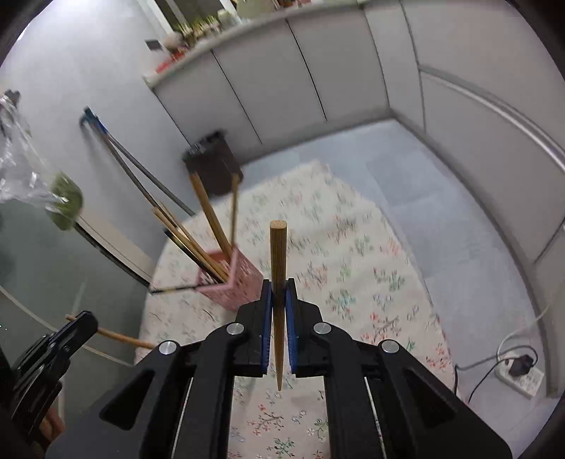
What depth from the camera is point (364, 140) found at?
1.027 meters

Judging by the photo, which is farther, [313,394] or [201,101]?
[201,101]

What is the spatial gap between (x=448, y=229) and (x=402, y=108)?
2.367 feet

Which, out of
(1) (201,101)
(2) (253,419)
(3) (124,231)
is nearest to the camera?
(2) (253,419)

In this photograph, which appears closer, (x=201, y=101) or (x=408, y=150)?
(x=408, y=150)

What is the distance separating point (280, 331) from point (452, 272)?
0.613m

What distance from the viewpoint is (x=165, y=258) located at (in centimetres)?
57.5

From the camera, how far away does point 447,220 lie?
574 millimetres

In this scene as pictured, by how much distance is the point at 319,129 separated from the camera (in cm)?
116.3

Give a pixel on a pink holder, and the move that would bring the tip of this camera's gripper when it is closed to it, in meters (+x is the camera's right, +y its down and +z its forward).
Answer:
[230,282], offset (-0.070, 0.035, 0.170)

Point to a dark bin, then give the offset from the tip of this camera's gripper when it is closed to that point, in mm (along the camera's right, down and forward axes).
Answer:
[214,162], offset (-331, -395, 909)

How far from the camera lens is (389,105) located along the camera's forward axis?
100.6 centimetres

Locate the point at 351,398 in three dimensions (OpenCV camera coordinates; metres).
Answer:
(0.019, 0.044, 0.043)

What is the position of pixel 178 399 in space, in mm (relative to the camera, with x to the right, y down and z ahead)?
(-33, 55, 50)

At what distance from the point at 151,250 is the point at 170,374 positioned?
843 mm

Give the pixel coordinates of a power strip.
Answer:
(523, 378)

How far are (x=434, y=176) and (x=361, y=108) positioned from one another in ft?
2.034

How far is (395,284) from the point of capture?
0.293 meters

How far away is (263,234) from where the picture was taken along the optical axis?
468mm

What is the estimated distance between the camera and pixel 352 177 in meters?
0.886
